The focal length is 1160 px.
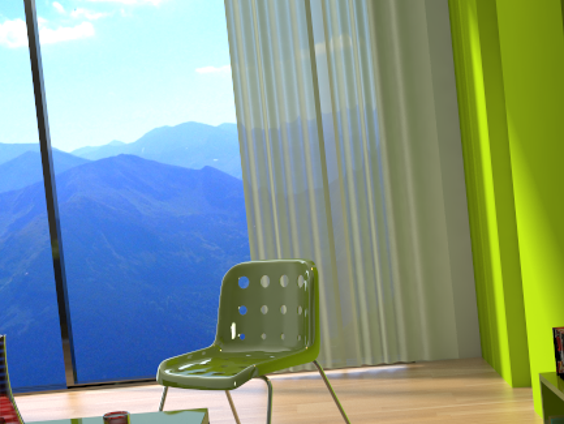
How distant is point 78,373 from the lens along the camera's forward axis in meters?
12.4

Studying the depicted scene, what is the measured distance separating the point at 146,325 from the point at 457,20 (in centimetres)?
732

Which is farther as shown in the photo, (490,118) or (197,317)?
(197,317)

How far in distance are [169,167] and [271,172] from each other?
21.2 ft

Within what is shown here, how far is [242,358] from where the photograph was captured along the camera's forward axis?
14.1 feet

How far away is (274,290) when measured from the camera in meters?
4.33

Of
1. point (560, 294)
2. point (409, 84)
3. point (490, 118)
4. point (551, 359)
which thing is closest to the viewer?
point (560, 294)

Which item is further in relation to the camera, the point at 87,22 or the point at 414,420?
the point at 87,22

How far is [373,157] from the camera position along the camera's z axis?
6.11 metres

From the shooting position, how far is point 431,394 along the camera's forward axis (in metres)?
5.38

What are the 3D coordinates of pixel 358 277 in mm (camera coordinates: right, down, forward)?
(397, 343, 6158)

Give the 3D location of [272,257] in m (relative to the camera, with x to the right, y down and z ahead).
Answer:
(-0.05, 0.24, 6.16)

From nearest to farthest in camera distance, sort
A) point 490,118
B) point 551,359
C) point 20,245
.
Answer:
point 551,359 < point 490,118 < point 20,245

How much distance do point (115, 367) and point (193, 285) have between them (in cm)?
125

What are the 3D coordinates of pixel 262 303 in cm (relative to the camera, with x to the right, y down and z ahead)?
(-7, 34, 436)

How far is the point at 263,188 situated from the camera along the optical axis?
613cm

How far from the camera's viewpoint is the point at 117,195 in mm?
12442

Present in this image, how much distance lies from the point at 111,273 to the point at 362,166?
676 centimetres

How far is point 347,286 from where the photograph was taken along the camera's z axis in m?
6.13

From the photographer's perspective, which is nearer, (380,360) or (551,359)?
(551,359)

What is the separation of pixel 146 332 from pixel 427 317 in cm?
680

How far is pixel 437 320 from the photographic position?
6142mm

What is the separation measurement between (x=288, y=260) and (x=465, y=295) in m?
2.18
